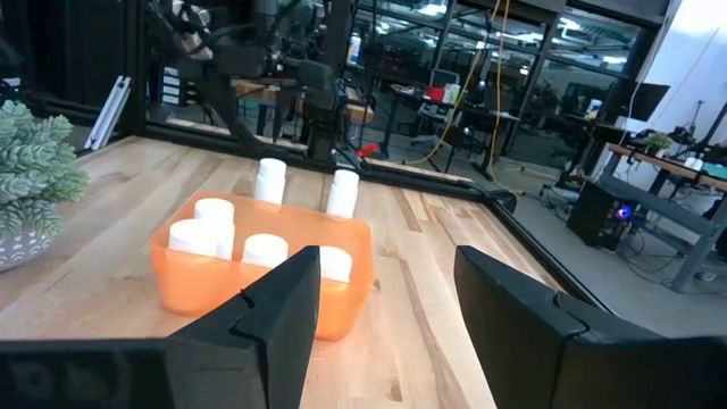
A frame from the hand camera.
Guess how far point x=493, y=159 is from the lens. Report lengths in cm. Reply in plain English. The depth is 408.3 cm.
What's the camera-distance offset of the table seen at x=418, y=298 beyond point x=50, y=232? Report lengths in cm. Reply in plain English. Something like 12.1 cm.
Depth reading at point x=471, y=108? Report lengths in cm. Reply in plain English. Close to 347.3 cm.
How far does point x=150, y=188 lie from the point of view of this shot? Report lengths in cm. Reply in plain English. I'd say 52.2 cm.
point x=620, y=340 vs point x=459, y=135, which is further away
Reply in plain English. The more distant is point x=459, y=135.
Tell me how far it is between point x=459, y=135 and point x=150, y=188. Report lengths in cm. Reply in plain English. 342.9 cm
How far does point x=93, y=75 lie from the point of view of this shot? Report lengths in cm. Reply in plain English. Somewhere near 68.8 cm.
